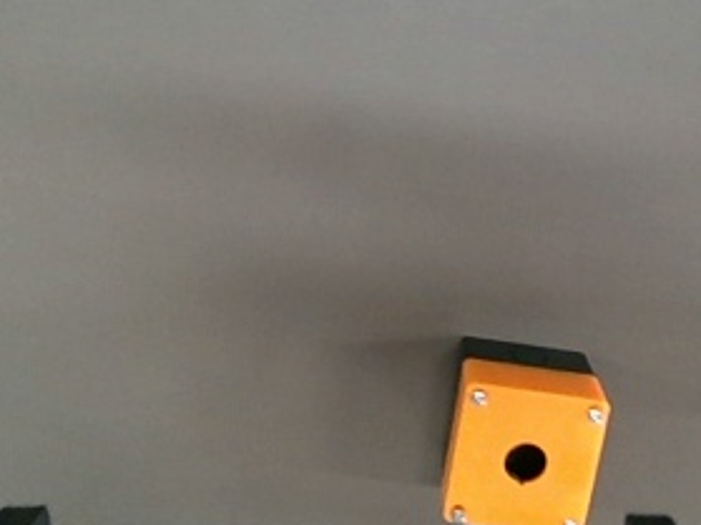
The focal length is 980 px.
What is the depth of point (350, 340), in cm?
53.9
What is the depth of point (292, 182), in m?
0.519
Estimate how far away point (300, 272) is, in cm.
53.0
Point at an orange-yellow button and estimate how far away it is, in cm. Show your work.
Pixel: (531, 405)
Edges: (454, 429), (600, 450)
Size in the image = sqrt((600 - 454)^2 + (450 - 429)^2) = 148 px
Actual size ≈ 7.4 cm
Distance from the camera = focal length * actual size / size in the image = 980 * 7.4 / 148 = 49.0 cm
